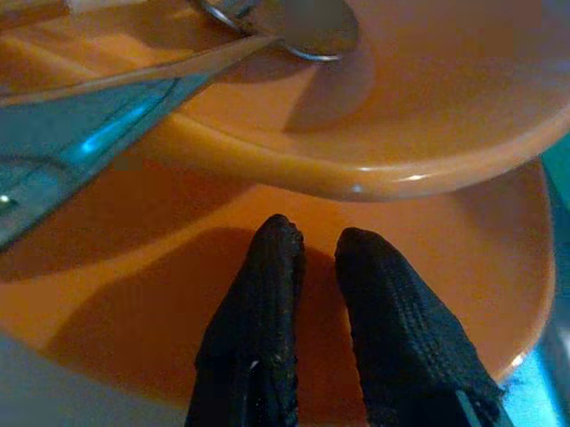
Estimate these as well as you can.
The surface at x=38, y=298 sits 8.4 centimeters from the camera.
Between the surface at x=360, y=180 and the surface at x=150, y=341, the more distant from the lens is the surface at x=150, y=341.
From the surface at x=150, y=341 to the surface at x=360, y=180 it is 6.2 centimeters.
The surface at x=484, y=154 appears at a camera distance of 6.8 centimeters.
